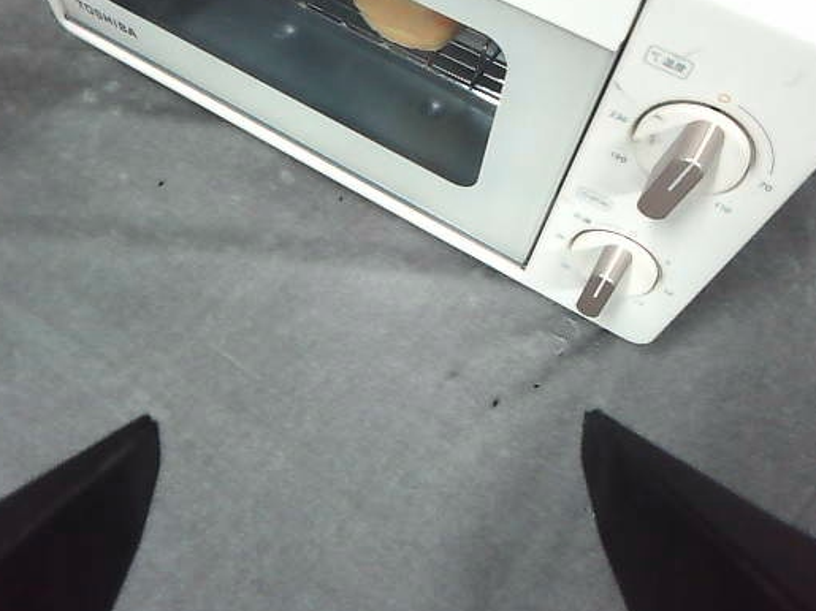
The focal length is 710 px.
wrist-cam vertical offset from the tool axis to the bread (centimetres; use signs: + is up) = 6.1
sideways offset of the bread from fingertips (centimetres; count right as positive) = 1.1
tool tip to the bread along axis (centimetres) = 20.2
